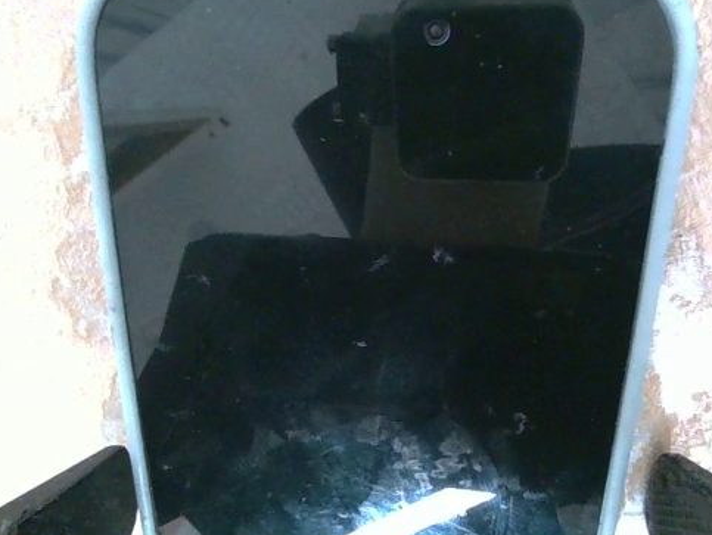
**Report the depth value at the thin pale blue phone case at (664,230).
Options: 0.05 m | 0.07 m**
0.07 m

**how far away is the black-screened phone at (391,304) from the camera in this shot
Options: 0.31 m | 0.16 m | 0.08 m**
0.08 m

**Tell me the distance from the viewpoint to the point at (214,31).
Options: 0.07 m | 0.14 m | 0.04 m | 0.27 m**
0.07 m

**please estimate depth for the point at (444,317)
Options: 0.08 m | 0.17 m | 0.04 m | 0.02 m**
0.08 m

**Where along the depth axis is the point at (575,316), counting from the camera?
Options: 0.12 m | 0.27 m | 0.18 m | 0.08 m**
0.08 m

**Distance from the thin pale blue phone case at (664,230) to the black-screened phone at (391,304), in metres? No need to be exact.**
0.04 m

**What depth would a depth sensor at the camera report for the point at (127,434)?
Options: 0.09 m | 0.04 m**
0.09 m

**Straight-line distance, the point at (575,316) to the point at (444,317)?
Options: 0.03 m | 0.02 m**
0.02 m

